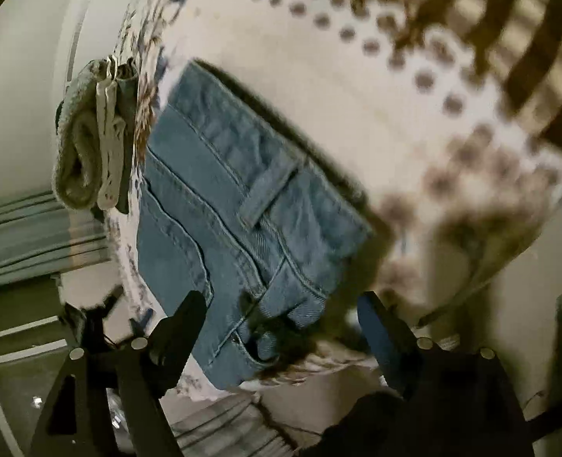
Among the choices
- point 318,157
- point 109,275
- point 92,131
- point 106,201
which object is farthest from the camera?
point 109,275

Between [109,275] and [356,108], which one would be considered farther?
[109,275]

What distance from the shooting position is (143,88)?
1.040ft

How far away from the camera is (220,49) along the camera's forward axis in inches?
6.48

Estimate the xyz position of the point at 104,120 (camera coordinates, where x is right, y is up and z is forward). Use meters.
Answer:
(-0.366, 0.224, 0.357)

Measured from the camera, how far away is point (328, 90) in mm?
119

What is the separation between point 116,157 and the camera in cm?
44.1

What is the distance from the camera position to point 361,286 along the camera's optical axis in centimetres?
13.7

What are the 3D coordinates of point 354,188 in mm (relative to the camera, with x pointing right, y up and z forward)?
(41, 22, 126)

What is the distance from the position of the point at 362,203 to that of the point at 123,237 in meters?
0.84

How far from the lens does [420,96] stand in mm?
89

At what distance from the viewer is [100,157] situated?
1.330 feet

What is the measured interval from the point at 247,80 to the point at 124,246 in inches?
32.32

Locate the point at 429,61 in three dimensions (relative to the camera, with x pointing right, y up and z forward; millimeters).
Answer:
(73, 82, 78)

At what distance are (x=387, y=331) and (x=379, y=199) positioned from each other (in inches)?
2.67

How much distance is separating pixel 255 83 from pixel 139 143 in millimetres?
321

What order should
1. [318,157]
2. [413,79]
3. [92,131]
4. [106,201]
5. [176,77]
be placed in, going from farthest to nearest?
1. [106,201]
2. [92,131]
3. [176,77]
4. [318,157]
5. [413,79]

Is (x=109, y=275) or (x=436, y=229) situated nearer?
(x=436, y=229)

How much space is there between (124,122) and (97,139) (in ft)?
0.24

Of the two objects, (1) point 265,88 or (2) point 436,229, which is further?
(1) point 265,88

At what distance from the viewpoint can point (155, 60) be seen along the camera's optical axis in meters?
0.27

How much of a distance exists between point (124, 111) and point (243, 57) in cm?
39.4

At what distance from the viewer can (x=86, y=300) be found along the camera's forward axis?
127.6cm
